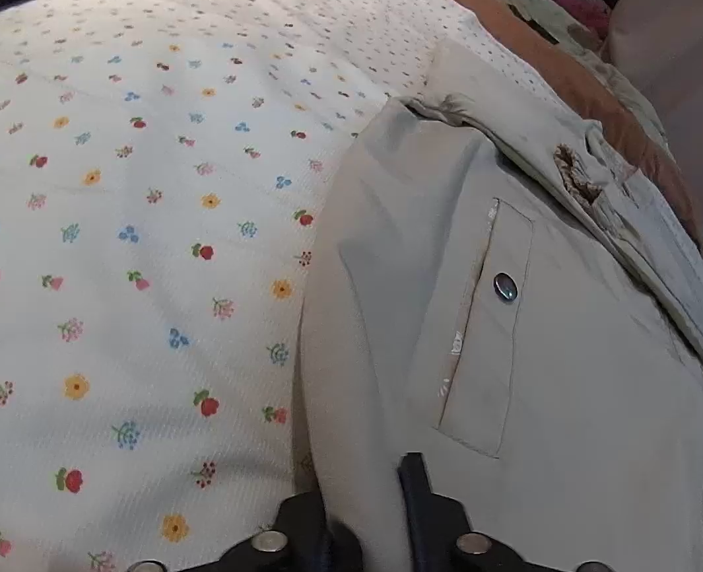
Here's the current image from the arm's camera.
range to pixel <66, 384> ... 85 millimetres
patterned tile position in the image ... not in view
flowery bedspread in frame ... true
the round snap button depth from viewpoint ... 186 millimetres
